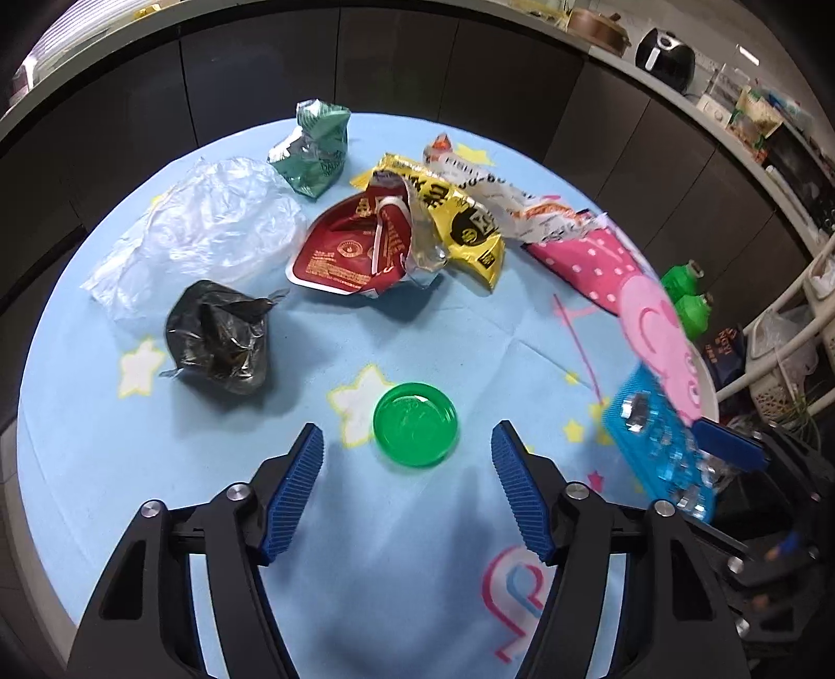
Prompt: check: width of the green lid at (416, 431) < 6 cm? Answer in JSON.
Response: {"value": true}

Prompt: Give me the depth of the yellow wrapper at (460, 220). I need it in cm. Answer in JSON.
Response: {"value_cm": 17.7}

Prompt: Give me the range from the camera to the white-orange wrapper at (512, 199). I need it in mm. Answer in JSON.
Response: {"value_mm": 177}

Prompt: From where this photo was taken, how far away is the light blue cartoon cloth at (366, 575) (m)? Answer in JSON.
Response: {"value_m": 0.109}

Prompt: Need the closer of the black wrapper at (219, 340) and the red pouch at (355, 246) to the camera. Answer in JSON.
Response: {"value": "black wrapper"}

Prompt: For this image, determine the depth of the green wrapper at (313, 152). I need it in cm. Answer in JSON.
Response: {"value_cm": 19.6}

